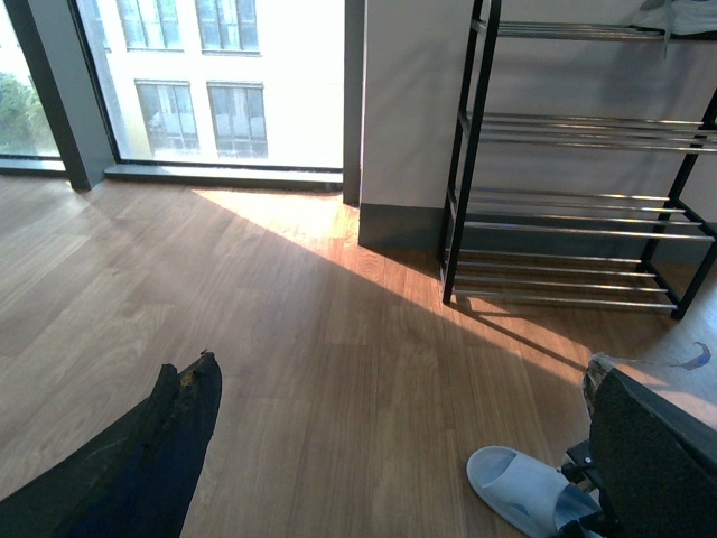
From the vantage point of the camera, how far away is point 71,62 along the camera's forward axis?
4.313 ft

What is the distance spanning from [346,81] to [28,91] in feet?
3.534

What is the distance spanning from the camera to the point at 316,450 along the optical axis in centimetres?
66.5

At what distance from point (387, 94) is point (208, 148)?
2.710 ft

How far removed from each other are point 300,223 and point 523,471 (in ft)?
2.905

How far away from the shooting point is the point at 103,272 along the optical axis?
104.6 cm

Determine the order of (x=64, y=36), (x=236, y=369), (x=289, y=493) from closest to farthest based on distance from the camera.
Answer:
(x=289, y=493) → (x=236, y=369) → (x=64, y=36)

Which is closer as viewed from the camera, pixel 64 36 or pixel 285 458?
pixel 285 458

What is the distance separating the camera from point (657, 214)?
106.3 cm

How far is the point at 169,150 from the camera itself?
156.2cm

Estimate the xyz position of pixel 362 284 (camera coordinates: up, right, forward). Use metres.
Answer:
(-0.021, 0.011, 1.008)

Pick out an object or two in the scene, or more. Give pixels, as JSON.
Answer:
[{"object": "rack", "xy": [570, 202]}]

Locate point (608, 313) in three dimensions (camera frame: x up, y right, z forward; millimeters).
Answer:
(-80, 524, 925)

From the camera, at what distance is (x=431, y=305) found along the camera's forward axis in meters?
0.944

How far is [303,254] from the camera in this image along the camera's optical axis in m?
1.119

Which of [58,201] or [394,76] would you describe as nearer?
[394,76]

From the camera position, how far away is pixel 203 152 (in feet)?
5.100

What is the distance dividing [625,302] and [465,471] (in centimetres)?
56.2
